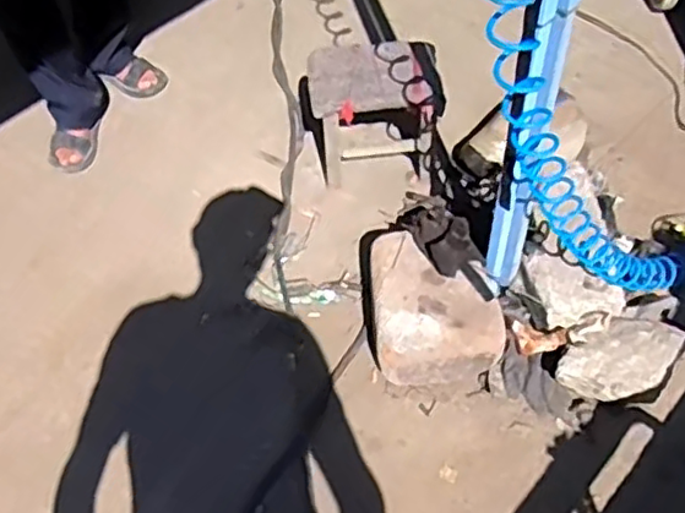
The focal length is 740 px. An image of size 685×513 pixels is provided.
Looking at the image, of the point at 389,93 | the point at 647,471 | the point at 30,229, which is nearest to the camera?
the point at 647,471

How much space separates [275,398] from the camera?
4.557ft

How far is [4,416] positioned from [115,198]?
1.762ft

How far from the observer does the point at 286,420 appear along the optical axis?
1.36 m

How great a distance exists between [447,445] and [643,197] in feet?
2.25

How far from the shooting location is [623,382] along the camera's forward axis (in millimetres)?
1280

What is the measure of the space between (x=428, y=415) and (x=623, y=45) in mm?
1058

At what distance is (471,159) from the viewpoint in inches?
63.29

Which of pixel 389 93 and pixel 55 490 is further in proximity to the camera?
pixel 389 93

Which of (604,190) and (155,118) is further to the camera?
(155,118)

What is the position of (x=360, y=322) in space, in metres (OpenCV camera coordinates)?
(0.036, 0.130, 1.460)

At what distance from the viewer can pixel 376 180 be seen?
1.66 m

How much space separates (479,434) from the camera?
1.33m

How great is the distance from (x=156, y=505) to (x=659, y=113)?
4.414ft

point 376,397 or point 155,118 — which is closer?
point 376,397

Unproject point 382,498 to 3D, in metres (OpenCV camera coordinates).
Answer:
(0.069, 0.415, 1.269)

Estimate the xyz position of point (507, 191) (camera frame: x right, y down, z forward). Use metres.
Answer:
(0.273, -0.107, 1.223)

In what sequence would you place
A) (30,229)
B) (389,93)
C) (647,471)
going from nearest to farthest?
(647,471), (389,93), (30,229)

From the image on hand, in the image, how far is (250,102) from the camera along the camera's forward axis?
1.79 meters

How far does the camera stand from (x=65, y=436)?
1367mm

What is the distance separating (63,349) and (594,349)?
1016 mm

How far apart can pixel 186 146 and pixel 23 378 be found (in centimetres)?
63.4

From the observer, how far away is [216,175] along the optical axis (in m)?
1.69
